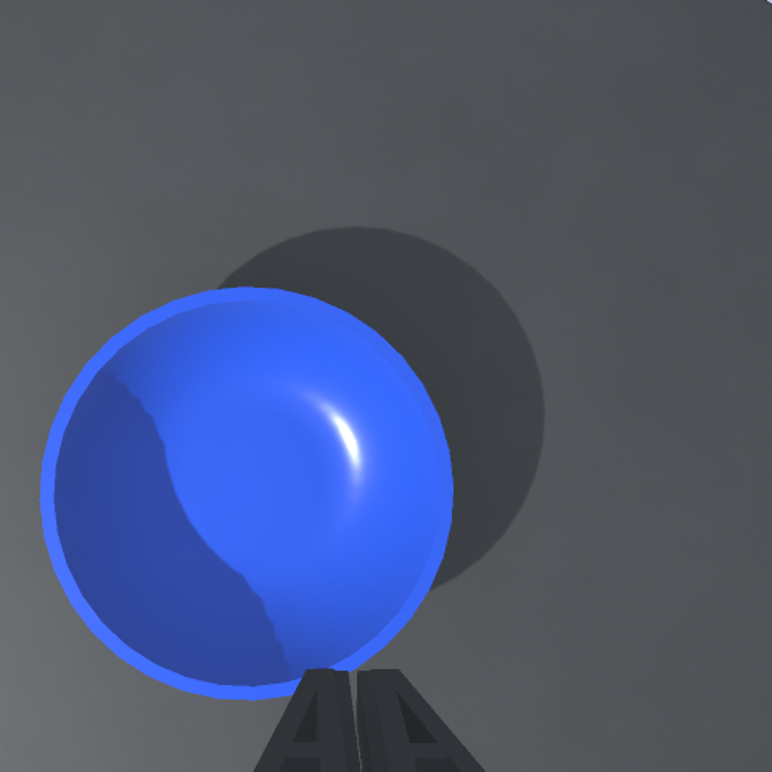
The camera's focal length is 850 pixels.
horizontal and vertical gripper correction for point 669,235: right by 9 centimeters / up by 4 centimeters
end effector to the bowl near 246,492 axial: 11 centimeters
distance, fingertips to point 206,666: 10 centimeters
